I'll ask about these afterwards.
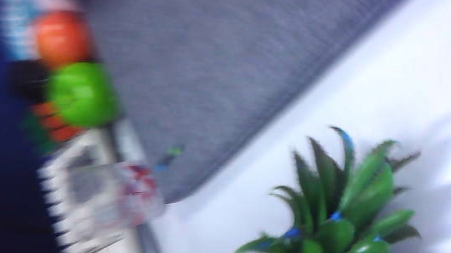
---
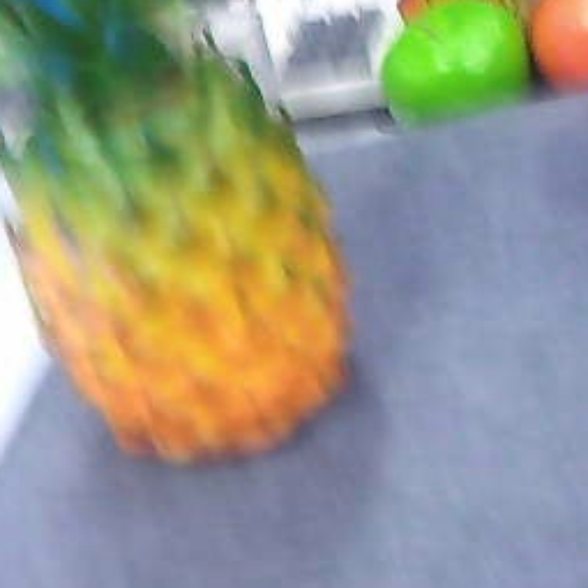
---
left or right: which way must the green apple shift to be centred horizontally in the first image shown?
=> right
